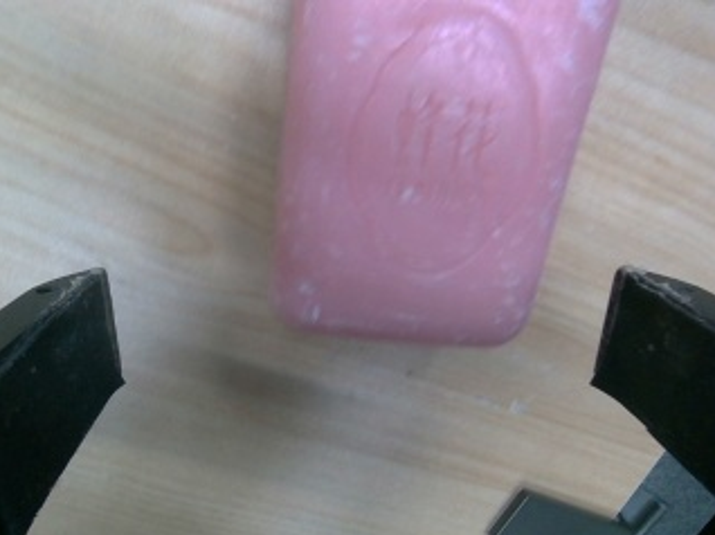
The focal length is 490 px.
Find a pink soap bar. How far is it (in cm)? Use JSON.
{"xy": [441, 86], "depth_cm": 7.5}
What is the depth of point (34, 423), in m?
0.064
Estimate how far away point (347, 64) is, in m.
0.074
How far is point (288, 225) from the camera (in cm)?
8.2
